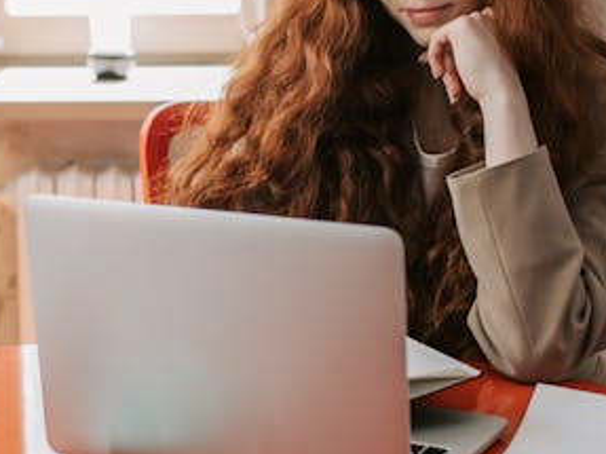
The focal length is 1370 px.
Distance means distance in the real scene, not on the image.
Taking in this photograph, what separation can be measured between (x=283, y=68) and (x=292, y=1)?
8cm

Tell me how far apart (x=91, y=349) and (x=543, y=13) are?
77 cm

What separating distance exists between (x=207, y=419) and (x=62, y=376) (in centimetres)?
12

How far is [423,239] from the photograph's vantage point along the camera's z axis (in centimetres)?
155

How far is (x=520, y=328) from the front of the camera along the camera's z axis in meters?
1.26

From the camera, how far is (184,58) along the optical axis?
2.50 m

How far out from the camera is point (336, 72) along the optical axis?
1.60 metres

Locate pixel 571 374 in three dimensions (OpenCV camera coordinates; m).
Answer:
(0.27, 0.15, 1.38)

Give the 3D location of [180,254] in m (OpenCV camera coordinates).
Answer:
(-0.08, 0.02, 0.91)

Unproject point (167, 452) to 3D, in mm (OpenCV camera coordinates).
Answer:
(-95, 159, 976)

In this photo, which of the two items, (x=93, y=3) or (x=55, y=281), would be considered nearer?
(x=55, y=281)

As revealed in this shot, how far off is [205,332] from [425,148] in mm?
746

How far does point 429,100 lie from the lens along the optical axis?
1.66 metres

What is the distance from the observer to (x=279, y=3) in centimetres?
165

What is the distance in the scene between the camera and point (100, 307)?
0.95 m

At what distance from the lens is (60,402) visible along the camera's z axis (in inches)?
39.7

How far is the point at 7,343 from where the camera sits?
2.39 metres

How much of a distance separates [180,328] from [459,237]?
621mm

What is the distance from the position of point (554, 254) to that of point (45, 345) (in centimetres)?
53
